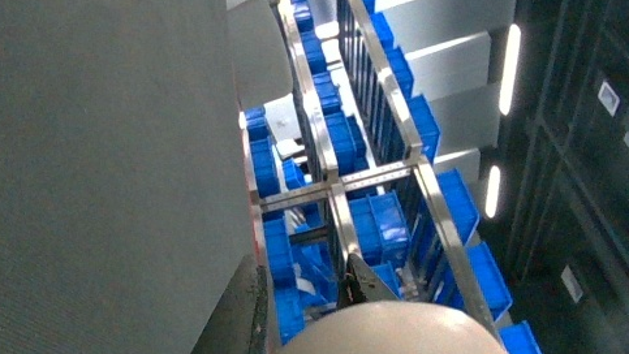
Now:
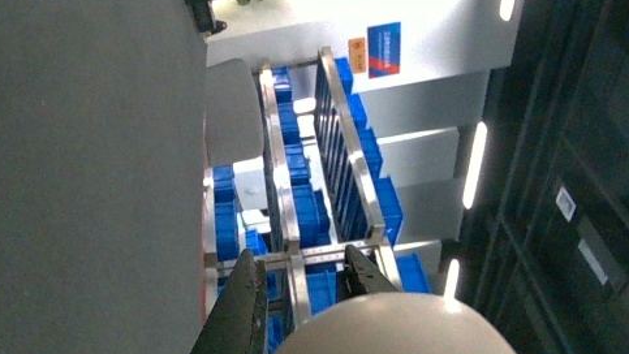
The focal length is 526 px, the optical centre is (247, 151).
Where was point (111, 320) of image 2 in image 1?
[180, 301]
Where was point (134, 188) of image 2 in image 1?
[180, 164]
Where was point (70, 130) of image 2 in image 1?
[114, 129]
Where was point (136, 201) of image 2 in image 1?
[183, 177]
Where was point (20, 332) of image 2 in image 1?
[105, 340]
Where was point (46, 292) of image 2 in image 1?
[120, 295]
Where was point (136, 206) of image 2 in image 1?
[184, 182]
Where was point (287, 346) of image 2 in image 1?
on the gripper
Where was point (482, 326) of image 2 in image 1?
on the gripper
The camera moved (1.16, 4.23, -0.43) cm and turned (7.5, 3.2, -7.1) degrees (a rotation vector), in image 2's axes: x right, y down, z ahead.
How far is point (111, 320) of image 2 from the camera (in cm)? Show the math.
Match in image 1: (180, 301)
Lens distortion: small
With the camera's turn undone = (180, 301) rotated by (-7.5, -3.2, 7.1) degrees = (122, 368)
Shift in y = 368 - 320 = 48 px
Pixels from centre = 368 - 151 = 217 px
Depth = (focal length · move down - pixels from centre · move ahead) / shift = (526 · 4.23 - 217 · (-0.43)) / 48 = (2224.98 - (-93.31)) / 48 = 2318.29 / 48 = 48.3 cm
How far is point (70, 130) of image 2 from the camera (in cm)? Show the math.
Match in image 1: (114, 129)
Lens distortion: small
With the camera's turn undone = (114, 129) rotated by (-7.5, -3.2, 7.1) degrees = (82, 180)
Shift in y = 180 - 130 = 50 px
Pixels from centre = 180 - 151 = 29 px
Depth = (focal length · move down - pixels from centre · move ahead) / shift = (526 · 4.23 - 29 · (-0.43)) / 50 = (2224.98 - (-12.47)) / 50 = 2237.45 / 50 = 44.7 cm
